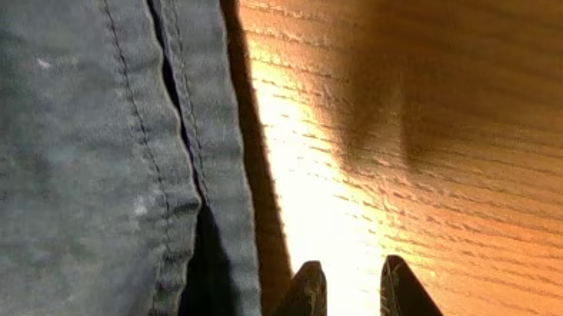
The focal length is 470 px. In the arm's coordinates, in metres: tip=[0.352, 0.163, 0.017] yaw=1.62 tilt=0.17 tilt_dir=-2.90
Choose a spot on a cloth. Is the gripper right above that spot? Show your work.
Cloth: at (73, 179)
Going straight down, the gripper lands at: (353, 228)
Offset right in the picture: about -0.069 m
Offset up in the picture: about 0.015 m
Picture right, in the arm's axes = (cos(yaw), sin(yaw)) = (cos(1.62), sin(1.62)) = (-0.049, 0.999)
Picture up, in the arm's axes = (-sin(yaw), cos(yaw)) = (-0.999, -0.049)
Move = offset right * picture right + offset up * picture up = -0.069 * (-0.049, 0.999) + 0.015 * (-0.999, -0.049) = (-0.012, -0.070) m
Target = tip + move = (0.352, 0.163) + (-0.012, -0.070) = (0.340, 0.093) m
Distance to move = sqrt((-0.012)^2 + (-0.070)^2) = 0.071 m
Lined up (within 0.02 m)? 0.071 >= 0.02, so no
